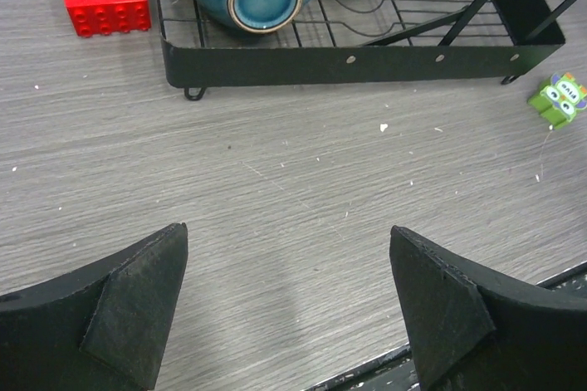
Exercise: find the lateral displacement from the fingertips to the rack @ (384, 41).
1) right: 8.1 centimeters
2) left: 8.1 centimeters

1

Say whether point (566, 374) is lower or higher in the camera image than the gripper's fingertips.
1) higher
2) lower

2

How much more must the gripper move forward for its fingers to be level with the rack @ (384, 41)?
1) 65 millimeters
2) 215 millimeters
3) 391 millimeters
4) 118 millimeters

2

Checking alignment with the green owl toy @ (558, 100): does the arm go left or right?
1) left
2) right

2

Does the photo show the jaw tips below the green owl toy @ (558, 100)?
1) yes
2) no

1

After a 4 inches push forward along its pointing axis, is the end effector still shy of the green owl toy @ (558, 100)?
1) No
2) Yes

2

